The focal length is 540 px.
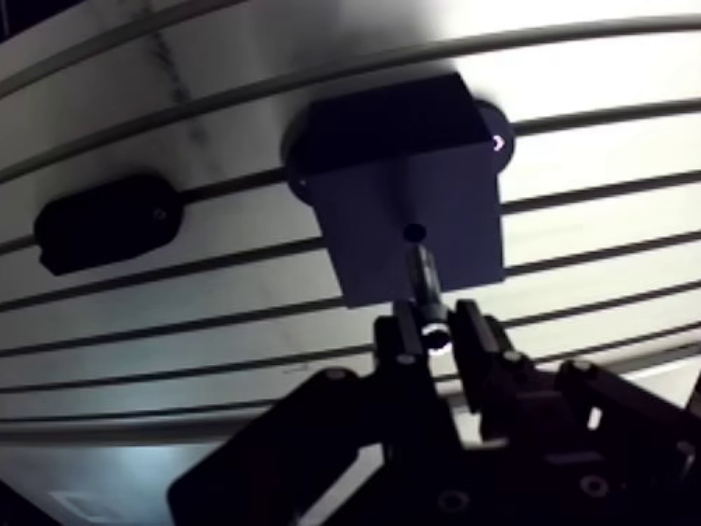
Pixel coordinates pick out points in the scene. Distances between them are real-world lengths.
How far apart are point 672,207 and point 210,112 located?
0.28 meters

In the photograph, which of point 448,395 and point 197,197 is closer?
point 197,197

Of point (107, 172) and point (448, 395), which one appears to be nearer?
point (107, 172)

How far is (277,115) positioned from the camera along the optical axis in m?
0.26

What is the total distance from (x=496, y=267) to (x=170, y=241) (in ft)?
0.59

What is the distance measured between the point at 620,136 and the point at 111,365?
0.40 meters

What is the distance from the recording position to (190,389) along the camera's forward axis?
41.3cm

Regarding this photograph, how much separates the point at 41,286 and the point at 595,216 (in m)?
0.37

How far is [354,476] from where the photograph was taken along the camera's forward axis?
0.48 metres

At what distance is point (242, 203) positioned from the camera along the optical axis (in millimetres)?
296

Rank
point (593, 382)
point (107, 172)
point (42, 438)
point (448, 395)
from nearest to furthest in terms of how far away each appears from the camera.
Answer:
point (593, 382), point (107, 172), point (448, 395), point (42, 438)

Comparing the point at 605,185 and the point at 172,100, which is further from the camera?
the point at 605,185

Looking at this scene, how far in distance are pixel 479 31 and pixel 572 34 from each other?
51 mm

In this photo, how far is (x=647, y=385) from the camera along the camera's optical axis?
39.9 cm

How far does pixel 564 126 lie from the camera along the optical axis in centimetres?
26.5

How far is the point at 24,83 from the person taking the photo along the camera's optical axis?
0.796 ft

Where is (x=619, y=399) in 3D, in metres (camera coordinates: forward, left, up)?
(0.115, -0.065, -0.033)

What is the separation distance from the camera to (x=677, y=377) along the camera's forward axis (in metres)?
0.39

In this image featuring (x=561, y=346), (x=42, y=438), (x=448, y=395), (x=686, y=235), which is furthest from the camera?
(x=42, y=438)

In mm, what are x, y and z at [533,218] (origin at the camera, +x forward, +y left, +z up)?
(303, -108, 26)

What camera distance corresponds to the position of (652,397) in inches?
4.51

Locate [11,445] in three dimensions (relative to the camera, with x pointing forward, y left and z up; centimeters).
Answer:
(48.1, 37.3, -20.1)

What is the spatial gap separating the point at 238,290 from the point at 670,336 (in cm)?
33.8
